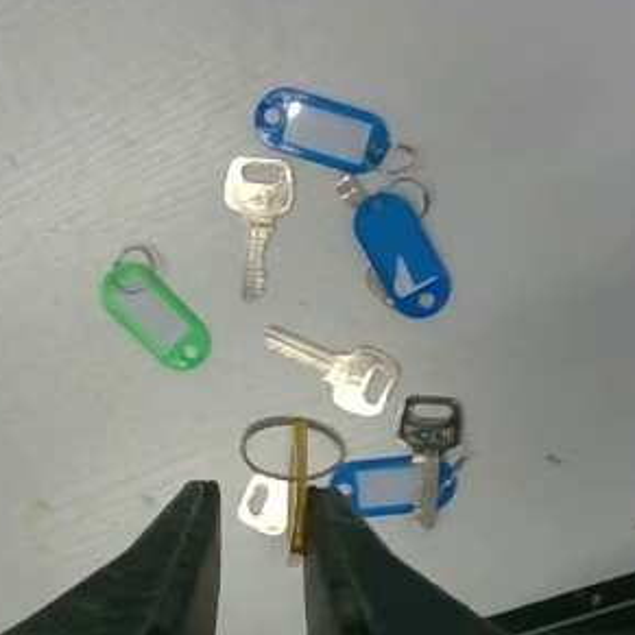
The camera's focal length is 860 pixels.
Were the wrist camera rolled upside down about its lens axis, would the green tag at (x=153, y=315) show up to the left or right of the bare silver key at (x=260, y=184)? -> Right.
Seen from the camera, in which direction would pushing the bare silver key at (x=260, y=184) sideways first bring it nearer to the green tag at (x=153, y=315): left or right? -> Left.
